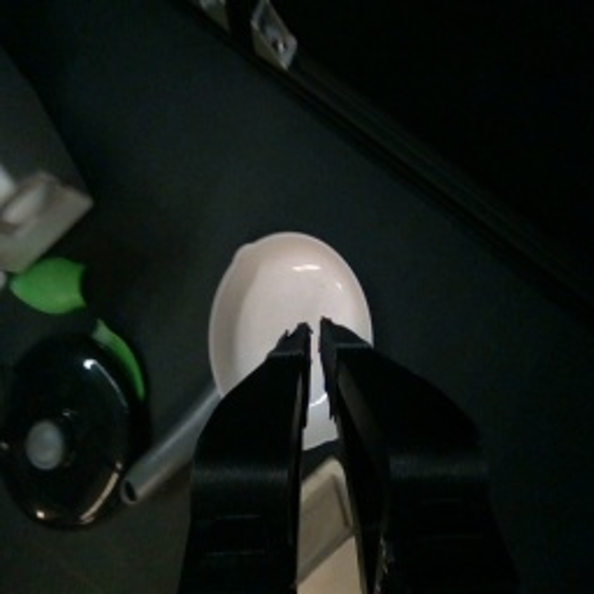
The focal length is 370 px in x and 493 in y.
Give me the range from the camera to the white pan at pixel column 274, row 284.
27.5 centimetres
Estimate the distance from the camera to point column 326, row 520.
26.8 centimetres
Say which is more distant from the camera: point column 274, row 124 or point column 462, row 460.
Point column 274, row 124
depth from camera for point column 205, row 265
28.1 centimetres
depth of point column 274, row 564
6.5 centimetres
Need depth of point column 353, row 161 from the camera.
28.5 centimetres
